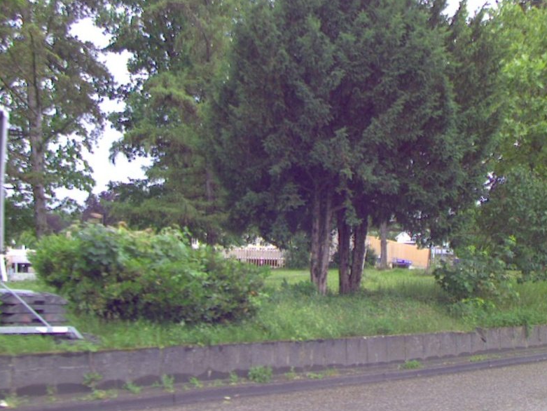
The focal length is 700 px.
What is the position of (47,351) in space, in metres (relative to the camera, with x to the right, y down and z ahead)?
(-2.72, 1.68, 8.20)

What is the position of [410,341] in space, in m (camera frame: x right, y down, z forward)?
(2.48, 2.36, 12.41)

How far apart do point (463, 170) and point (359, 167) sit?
9.58 ft

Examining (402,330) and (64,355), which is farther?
(402,330)

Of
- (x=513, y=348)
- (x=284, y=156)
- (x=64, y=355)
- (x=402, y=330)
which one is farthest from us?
(x=513, y=348)

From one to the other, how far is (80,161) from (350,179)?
1364 inches

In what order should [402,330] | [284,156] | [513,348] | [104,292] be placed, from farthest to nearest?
1. [513,348]
2. [284,156]
3. [402,330]
4. [104,292]

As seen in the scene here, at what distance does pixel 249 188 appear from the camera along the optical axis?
1354cm

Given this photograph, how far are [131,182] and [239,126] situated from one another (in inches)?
1106

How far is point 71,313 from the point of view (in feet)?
31.7

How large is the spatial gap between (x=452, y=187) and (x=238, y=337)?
567cm

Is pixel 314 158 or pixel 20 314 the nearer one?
pixel 20 314

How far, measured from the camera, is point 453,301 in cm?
1583

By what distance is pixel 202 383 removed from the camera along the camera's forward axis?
9.22 meters

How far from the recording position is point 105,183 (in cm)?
4015

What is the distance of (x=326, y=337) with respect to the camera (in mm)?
11155

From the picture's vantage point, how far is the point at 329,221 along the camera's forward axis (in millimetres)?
14075

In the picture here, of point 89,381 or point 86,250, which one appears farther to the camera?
point 86,250

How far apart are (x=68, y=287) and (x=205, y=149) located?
203 inches

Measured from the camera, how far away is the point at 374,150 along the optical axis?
574 inches

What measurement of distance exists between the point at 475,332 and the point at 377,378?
11.3ft

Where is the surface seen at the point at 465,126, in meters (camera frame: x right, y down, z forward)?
(3.76, -1.47, 13.89)

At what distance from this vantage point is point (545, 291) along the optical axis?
17382mm
